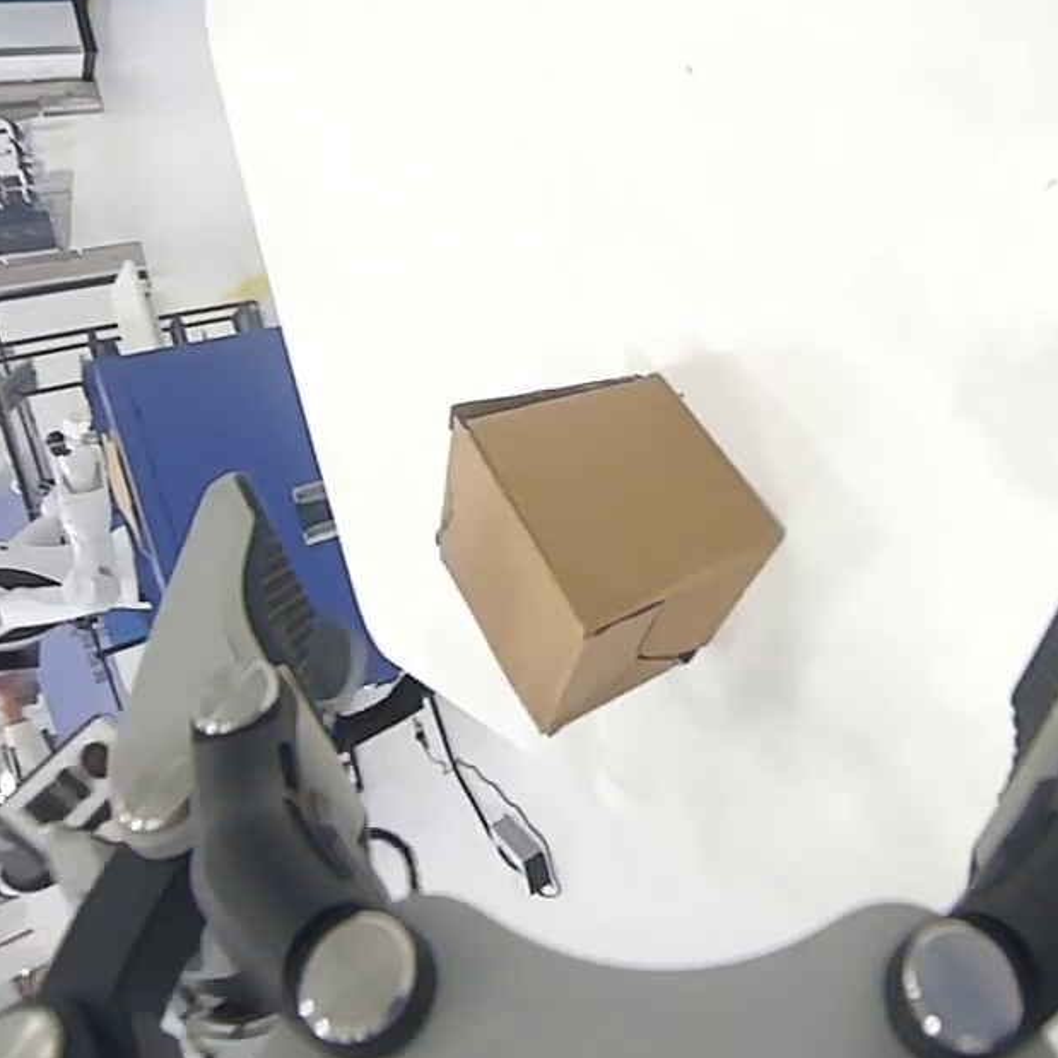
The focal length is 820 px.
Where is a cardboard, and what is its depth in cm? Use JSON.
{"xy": [604, 537], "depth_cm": 25.3}
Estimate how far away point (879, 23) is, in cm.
20.4
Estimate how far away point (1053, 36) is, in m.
0.174
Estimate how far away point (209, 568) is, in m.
0.102
